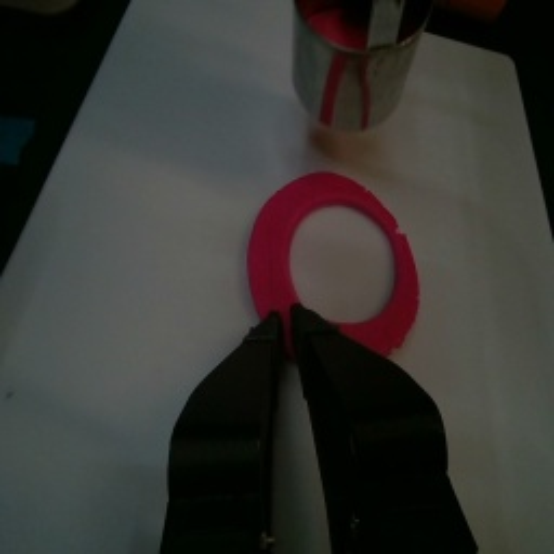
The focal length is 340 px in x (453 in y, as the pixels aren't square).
Is pixel <336, 189> at less than 100 mm from the camera? -> No
Is pixel <358, 431> at less than 200 mm from the camera? -> Yes
Is pixel <433, 438> at less than 45 mm from the camera? -> No
Is pixel <327, 208> at less than 100 mm from the camera? -> No
Is pixel <282, 323> at less than 78 mm from the camera? -> No
Is pixel <304, 427> at less than 62 mm from the camera? -> No
Looking at this photo, what's the depth of pixel <317, 297> in millimetres? -> 158
what's the real distance pixel <358, 431> to pixel <433, 438>
Give it in millimetres. -> 16
